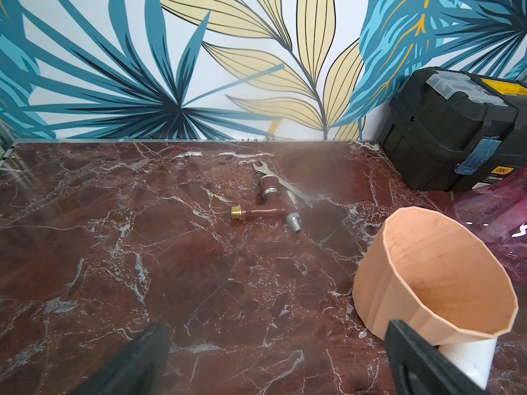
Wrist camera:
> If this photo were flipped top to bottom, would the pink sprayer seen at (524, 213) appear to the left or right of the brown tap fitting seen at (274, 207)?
right
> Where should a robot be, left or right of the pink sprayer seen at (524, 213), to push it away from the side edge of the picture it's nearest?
right
